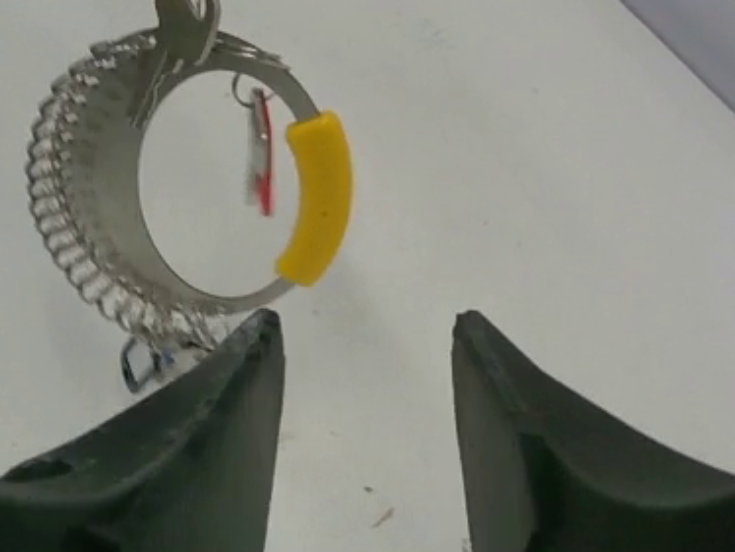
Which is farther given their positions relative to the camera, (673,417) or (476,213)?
(476,213)

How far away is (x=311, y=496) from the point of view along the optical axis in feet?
1.301

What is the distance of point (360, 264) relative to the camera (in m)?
0.490

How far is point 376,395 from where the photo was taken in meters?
0.437

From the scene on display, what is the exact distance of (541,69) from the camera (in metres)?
0.654

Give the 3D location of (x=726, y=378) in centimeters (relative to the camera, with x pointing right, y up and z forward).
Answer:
(23.3, -6.6, 49.5)

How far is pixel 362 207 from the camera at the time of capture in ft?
1.702

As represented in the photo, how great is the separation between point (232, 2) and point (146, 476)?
2.000ft

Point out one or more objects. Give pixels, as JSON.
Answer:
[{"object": "keyring", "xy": [75, 203]}]

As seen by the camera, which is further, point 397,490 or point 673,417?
point 673,417

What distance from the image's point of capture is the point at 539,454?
8.1cm

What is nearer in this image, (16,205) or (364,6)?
(16,205)

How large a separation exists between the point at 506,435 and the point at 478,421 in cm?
2.3

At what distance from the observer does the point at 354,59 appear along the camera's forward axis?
2.000 ft

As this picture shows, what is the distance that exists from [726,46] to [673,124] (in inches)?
4.65

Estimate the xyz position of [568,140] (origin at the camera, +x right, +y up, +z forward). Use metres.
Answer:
(0.161, 0.109, 0.605)

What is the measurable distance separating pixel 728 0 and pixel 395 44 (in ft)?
1.026

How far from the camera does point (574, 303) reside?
50.6 cm
